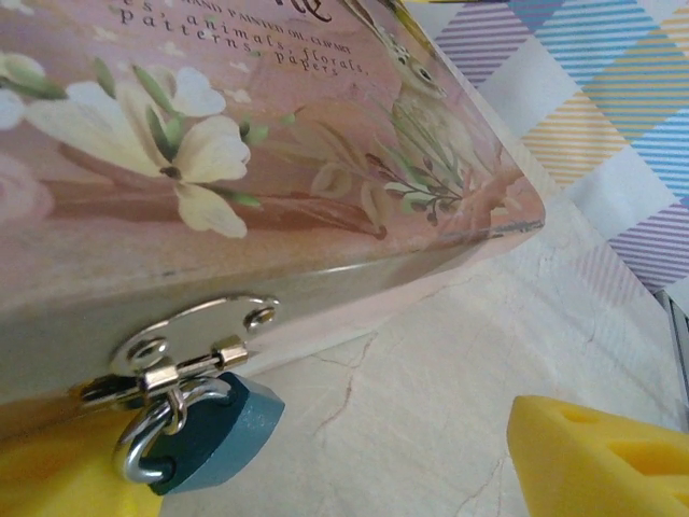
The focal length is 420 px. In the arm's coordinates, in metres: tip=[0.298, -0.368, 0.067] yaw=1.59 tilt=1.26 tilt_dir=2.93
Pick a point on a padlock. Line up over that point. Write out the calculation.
Padlock: pixel (210, 437)
Spot straight below the gripper: (246, 471)
Offset right in the picture ~ -0.027 m
Offset up in the picture ~ -0.007 m (measured in the arm's xy plane; from this camera angle, the point appears above the landing spot)
Picture right, in the arm's axes = (cos(yaw), sin(yaw)) = (cos(1.59), sin(1.59)) = (-0.019, 1.000)
Picture up, in the arm's axes = (-sin(yaw), cos(yaw)) = (-1.000, -0.019)
Move = offset right * picture right + offset up * picture up = -0.027 * (-0.019, 1.000) + (-0.007) * (-1.000, -0.019) = (0.008, -0.027) m
Target = tip + move = (0.298, -0.368) + (0.008, -0.027) = (0.306, -0.395) m
Length of the move = sqrt(0.008**2 + (-0.027)**2) = 0.028 m
Lined up to begin with (within 0.02 m)? 0.028 >= 0.02, so no
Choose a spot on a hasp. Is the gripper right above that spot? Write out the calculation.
Hasp: pixel (194, 329)
Spot straight below the gripper: (246, 471)
Offset right in the picture ~ -0.041 m
Offset up in the picture ~ -0.001 m
Picture right, in the arm's axes = (cos(yaw), sin(yaw)) = (cos(1.59), sin(1.59)) = (-0.019, 1.000)
Picture up, in the arm's axes = (-sin(yaw), cos(yaw)) = (-1.000, -0.019)
Move = offset right * picture right + offset up * picture up = -0.041 * (-0.019, 1.000) + (-0.001) * (-1.000, -0.019) = (0.002, -0.041) m
Target = tip + move = (0.298, -0.368) + (0.002, -0.041) = (0.300, -0.409) m
Length of the move = sqrt(0.002**2 + (-0.041)**2) = 0.041 m
Lined up (within 0.02 m)? 0.041 >= 0.02, so no
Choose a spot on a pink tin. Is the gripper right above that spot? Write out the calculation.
Pink tin: pixel (269, 162)
Spot straight below the gripper: (246, 471)
Offset right in the picture ~ -0.039 m (measured in the arm's xy plane; from this camera angle, the point appears right of the landing spot)
Offset up in the picture ~ 0.026 m
Picture right, in the arm's axes = (cos(yaw), sin(yaw)) = (cos(1.59), sin(1.59)) = (-0.019, 1.000)
Picture up, in the arm's axes = (-sin(yaw), cos(yaw)) = (-1.000, -0.019)
Move = offset right * picture right + offset up * picture up = -0.039 * (-0.019, 1.000) + 0.026 * (-1.000, -0.019) = (-0.025, -0.039) m
Target = tip + move = (0.298, -0.368) + (-0.025, -0.039) = (0.273, -0.407) m
Length of the move = sqrt((-0.025)**2 + (-0.039)**2) = 0.046 m
Lined up (within 0.02 m)? 0.046 >= 0.02, so no
